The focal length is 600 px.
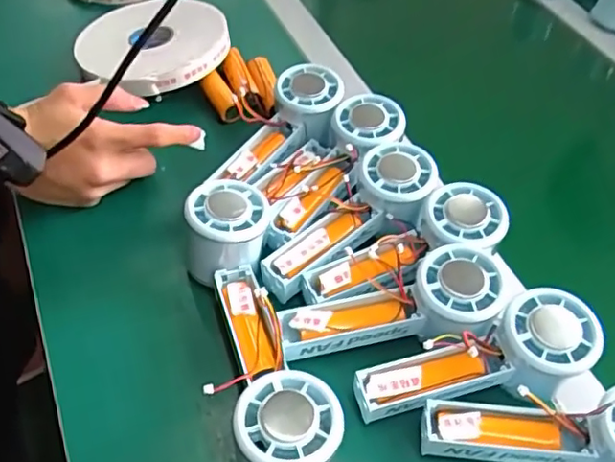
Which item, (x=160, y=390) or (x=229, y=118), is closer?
(x=160, y=390)

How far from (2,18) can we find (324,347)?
519mm

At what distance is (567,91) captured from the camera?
1.29 m

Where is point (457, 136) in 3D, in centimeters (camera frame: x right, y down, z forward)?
(37.6, -23.6, 149.8)

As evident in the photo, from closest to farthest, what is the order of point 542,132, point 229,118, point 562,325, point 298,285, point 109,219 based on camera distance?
1. point 562,325
2. point 298,285
3. point 109,219
4. point 229,118
5. point 542,132

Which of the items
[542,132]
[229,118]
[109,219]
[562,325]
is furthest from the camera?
[542,132]

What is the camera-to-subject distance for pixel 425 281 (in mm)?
387

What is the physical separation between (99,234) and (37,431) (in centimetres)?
72.6

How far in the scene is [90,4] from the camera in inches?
25.07

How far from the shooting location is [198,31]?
56.1 centimetres

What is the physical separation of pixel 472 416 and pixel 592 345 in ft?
0.28

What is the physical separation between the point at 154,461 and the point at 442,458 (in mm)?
176

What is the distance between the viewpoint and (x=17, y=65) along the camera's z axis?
0.59m

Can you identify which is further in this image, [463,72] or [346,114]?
[463,72]

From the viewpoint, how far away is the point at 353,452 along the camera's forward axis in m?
0.36

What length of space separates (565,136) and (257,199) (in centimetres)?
111.8

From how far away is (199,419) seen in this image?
14.97 inches

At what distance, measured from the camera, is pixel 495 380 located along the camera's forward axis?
1.236ft

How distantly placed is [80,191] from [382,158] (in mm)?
225

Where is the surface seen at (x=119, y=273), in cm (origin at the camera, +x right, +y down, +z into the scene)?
(-14.0, 3.2, 44.3)

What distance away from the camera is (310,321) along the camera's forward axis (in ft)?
1.26

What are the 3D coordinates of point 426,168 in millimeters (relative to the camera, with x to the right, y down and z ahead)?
(89, -47, 447)
